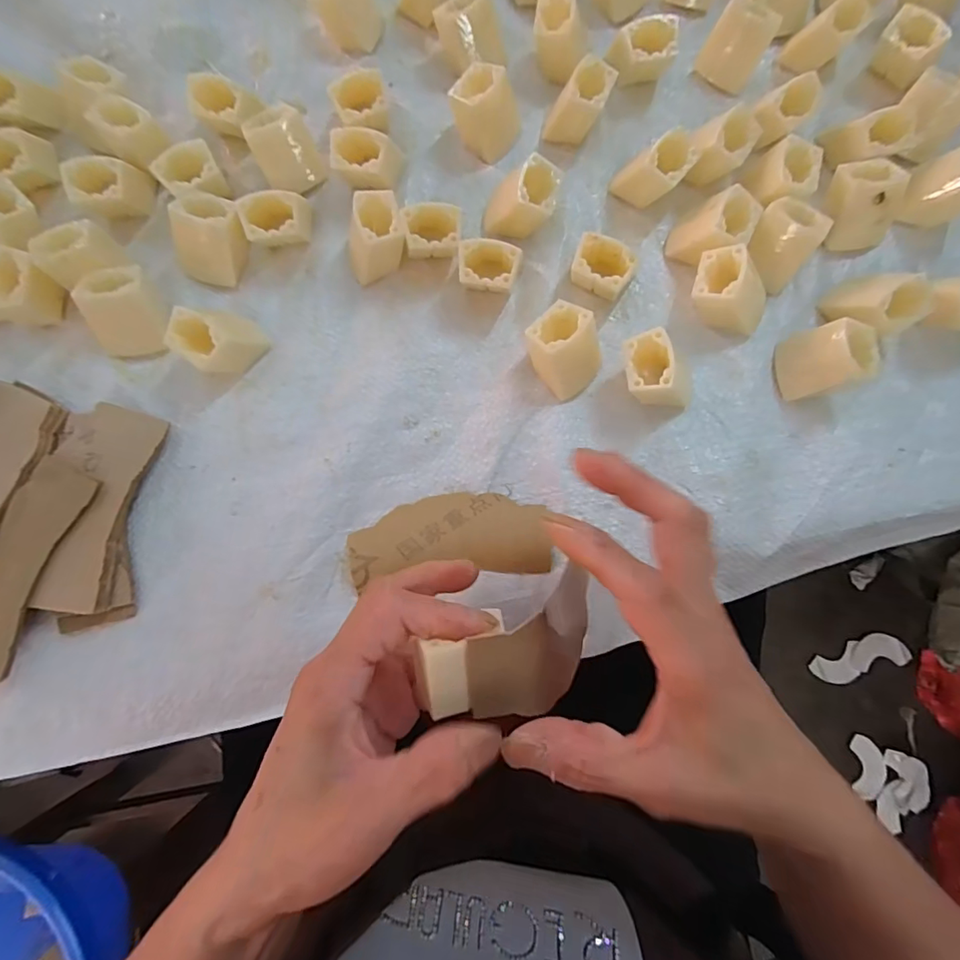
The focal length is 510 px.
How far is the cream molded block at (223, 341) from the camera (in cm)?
29.3
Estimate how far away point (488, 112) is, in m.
0.310
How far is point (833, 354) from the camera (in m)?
0.281
